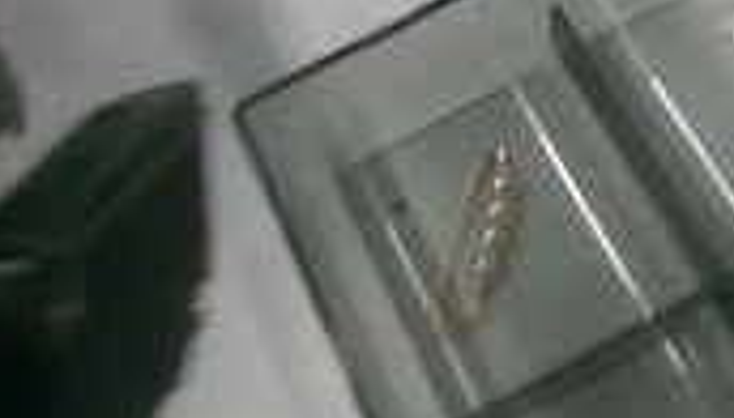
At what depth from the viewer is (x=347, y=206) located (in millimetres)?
195

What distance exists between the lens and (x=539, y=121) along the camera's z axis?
0.624 feet

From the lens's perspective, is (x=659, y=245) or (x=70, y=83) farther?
(x=70, y=83)

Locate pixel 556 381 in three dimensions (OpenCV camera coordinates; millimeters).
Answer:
(36, 32, 177)

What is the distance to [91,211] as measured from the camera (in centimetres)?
7.1

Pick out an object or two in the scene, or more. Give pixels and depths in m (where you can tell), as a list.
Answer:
- small gold clip (480, 240): 0.187 m
- clear divided box (650, 223)

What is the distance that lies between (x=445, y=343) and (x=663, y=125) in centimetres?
6.2

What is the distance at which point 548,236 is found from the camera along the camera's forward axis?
184 millimetres

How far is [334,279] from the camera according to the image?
193 millimetres

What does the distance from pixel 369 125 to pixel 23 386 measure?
131 mm

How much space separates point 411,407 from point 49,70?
0.12 metres

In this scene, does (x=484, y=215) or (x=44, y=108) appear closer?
(x=484, y=215)

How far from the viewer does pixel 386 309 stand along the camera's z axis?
7.45 inches

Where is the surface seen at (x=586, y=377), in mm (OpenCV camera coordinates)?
(42, 31, 176)

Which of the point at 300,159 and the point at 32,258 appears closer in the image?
the point at 32,258

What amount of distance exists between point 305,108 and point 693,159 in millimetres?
78

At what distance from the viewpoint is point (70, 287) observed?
66mm

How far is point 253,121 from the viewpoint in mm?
160
